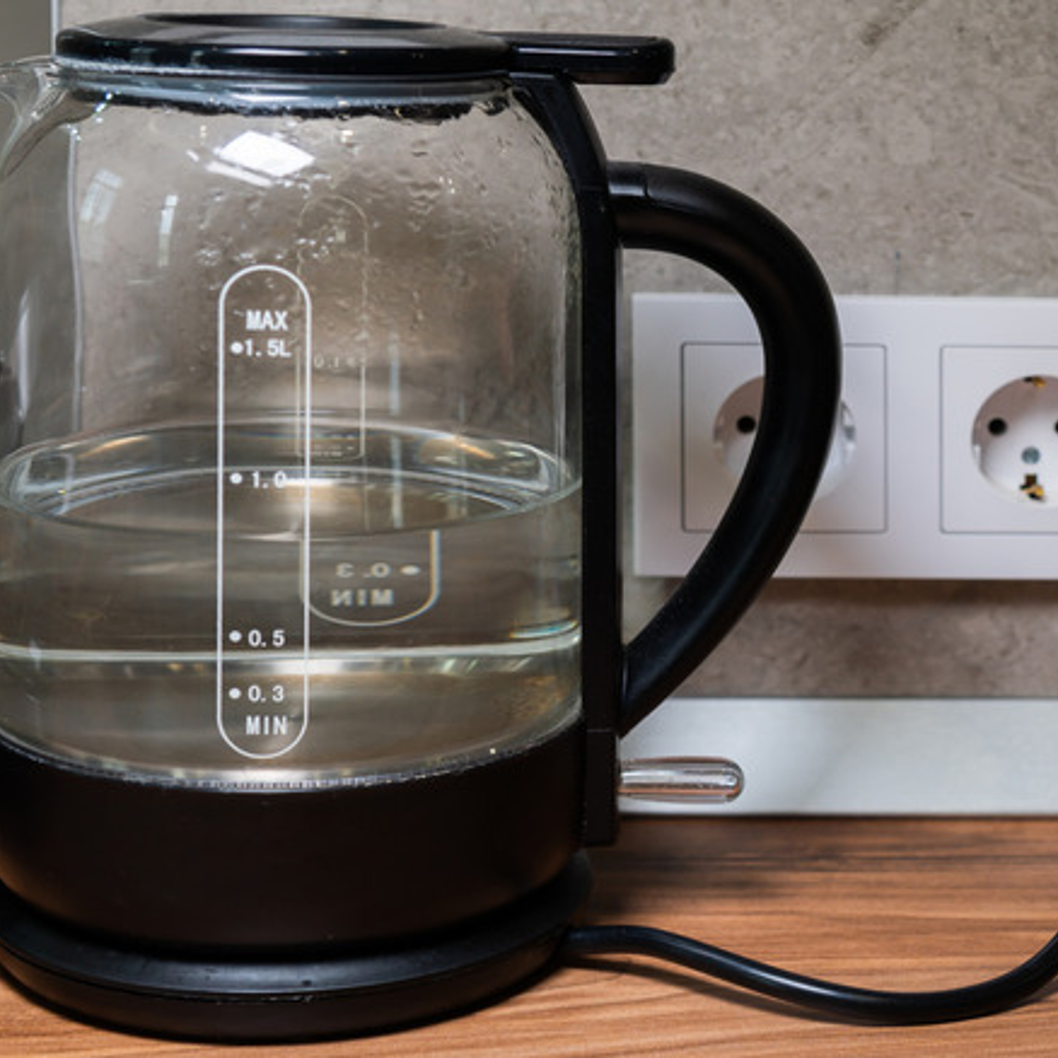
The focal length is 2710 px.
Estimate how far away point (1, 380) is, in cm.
69.2
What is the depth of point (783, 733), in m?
0.839
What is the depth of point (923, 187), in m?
0.827
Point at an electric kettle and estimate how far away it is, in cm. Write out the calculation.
Pixel: (332, 508)
Endpoints: (245, 1030), (404, 22)
Span in pixels = sqrt((404 - 245)**2 + (1030 - 22)**2) = 1020 px
Actual span ~ 25.0 cm
Distance from the camera = focal length * actual span / span in pixels = 2710 * 25.0 / 1020 = 66.4 cm
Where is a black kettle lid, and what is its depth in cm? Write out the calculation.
Pixel: (356, 49)
Endpoints: (56, 39), (670, 59)
Span in pixels = sqrt((670 - 56)**2 + (59 - 39)**2) = 614 px
Actual span ~ 14.4 cm
Distance from the camera = focal length * actual span / span in pixels = 2710 * 14.4 / 614 = 63.6 cm
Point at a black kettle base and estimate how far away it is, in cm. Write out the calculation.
Pixel: (278, 981)
Endpoints: (13, 977), (554, 957)
Span in pixels = sqrt((554 - 13)**2 + (977 - 957)**2) = 541 px
Actual span ~ 13.2 cm
Distance from the camera = focal length * actual span / span in pixels = 2710 * 13.2 / 541 = 66.1 cm
